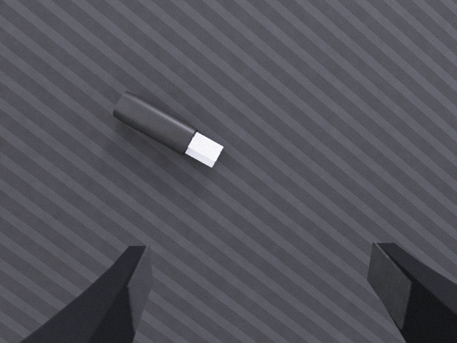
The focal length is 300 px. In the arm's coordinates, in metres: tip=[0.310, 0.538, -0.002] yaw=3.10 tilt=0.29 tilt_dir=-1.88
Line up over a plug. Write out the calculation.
Plug: at (166, 128)
Spot straight below the gripper: (239, 223)
Error right in the picture ≈ -0.035 m
Error up in the picture ≈ 0.049 m
Picture right, in the arm's axes = (cos(yaw), sin(yaw)) = (cos(3.10), sin(3.10)) = (-0.999, 0.042)
Picture up, in the arm's axes = (-sin(yaw), cos(yaw)) = (-0.042, -0.999)
Move = error right × picture right + error up × picture up = -0.035 × (-0.999, 0.042) + 0.049 × (-0.042, -0.999) = (0.033, -0.050) m
Goal = tip + move = (0.310, 0.538) + (0.033, -0.050) = (0.343, 0.488) m
Length of the move = √(0.033² + (-0.050)²) = 0.060 m
Lined up before the move (within 0.02 m)? 0.060 ≥ 0.02, so no
